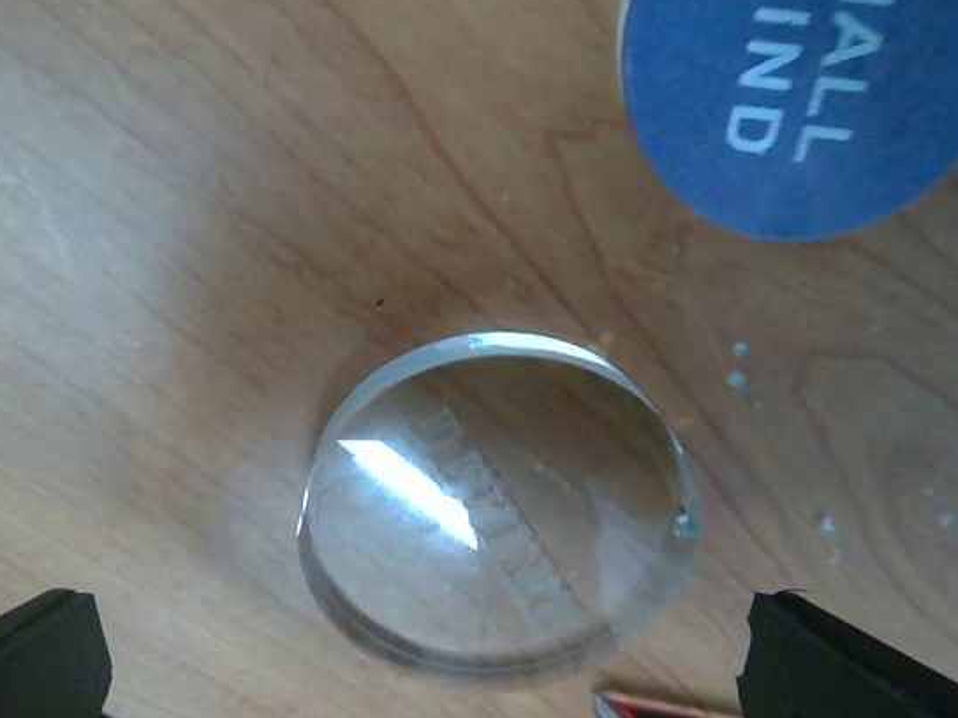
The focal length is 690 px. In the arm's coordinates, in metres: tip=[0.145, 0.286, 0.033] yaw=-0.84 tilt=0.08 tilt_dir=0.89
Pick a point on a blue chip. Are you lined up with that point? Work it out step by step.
Blue chip: at (802, 92)
Spot straight below the gripper: (423, 543)
Offset right in the picture ≈ 0.045 m
Offset up in the picture ≈ 0.070 m
Picture right, in the arm's axes = (cos(yaw), sin(yaw)) = (cos(-0.84), sin(-0.84)) = (0.667, -0.745)
Picture up, in the arm's axes = (-sin(yaw), cos(yaw)) = (0.745, 0.667)
Move = offset right × picture right + offset up × picture up = 0.045 × (0.667, -0.745) + 0.070 × (0.745, 0.667) = (0.082, 0.013) m
Goal = tip + move = (0.145, 0.286) + (0.082, 0.013) = (0.227, 0.299) m
Distance to move = √(0.082² + 0.013²) = 0.083 m
Lined up (within 0.02 m)? 0.083 ≥ 0.02, so no
